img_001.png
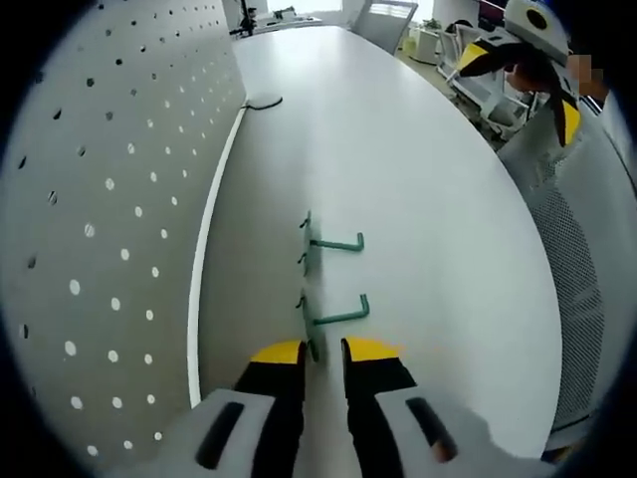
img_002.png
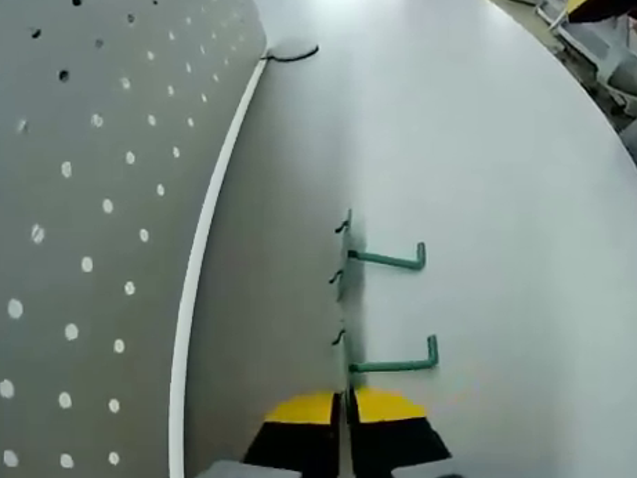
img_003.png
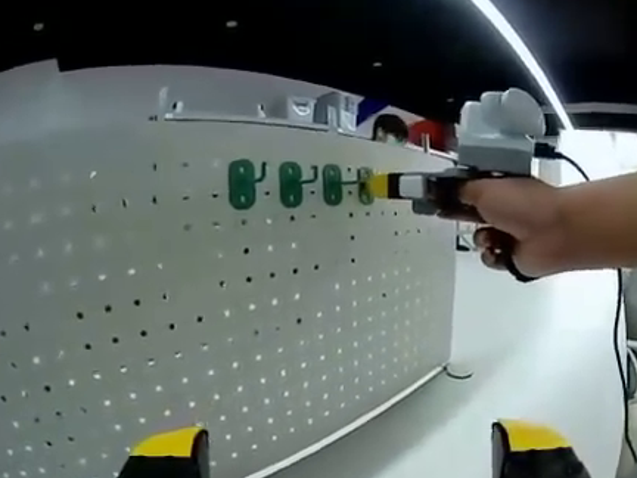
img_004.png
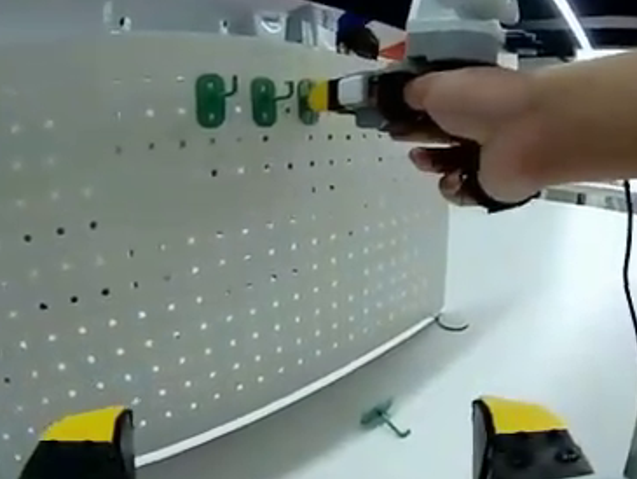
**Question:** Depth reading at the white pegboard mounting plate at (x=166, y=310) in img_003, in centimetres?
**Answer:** 23.2 centimetres

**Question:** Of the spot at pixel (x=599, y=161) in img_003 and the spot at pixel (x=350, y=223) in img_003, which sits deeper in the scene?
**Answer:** the spot at pixel (x=599, y=161) in img_003

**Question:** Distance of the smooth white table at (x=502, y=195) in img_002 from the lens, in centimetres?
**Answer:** 14.8 centimetres

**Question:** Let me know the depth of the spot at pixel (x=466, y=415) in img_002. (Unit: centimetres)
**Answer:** 10.1 centimetres

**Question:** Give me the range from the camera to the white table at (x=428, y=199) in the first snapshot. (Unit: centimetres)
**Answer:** 16.7 centimetres

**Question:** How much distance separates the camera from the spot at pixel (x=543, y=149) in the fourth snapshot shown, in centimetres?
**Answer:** 15.3 centimetres

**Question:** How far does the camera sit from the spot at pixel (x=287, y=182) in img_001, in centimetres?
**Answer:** 18.1 centimetres

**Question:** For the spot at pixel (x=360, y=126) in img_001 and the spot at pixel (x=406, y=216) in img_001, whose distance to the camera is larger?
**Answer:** the spot at pixel (x=360, y=126) in img_001

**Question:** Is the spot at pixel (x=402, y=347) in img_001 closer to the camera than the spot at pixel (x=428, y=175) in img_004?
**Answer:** yes

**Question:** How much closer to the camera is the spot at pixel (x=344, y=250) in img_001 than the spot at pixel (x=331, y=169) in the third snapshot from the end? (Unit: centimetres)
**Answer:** 3.0 centimetres

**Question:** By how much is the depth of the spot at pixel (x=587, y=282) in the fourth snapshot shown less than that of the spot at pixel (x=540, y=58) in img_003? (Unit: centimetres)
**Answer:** 189.4 centimetres

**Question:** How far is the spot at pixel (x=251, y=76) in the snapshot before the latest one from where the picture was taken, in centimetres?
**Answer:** 278.7 centimetres

